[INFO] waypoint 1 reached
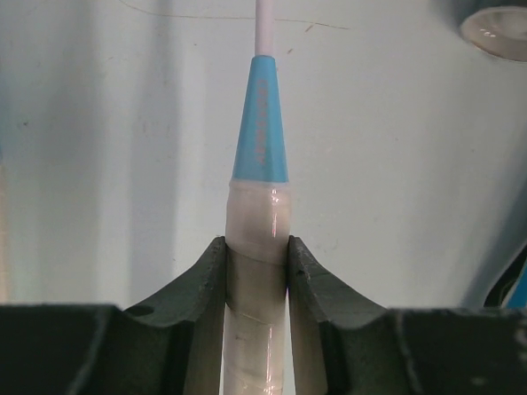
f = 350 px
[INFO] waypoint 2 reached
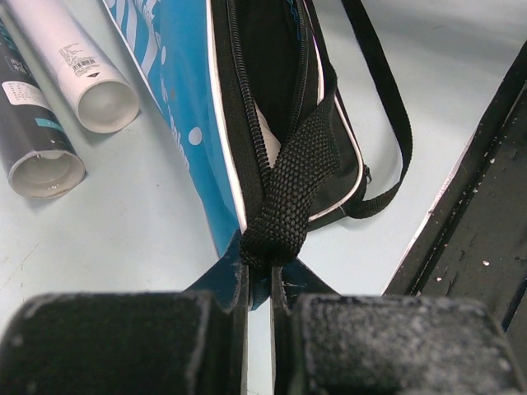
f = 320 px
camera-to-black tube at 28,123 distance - 0.32 m.
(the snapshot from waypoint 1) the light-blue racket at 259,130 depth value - 0.12 m.
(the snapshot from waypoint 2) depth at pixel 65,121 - 0.39 m.
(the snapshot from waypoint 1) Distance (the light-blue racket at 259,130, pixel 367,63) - 0.15 m.
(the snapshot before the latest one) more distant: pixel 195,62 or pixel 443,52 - Pixel 443,52.
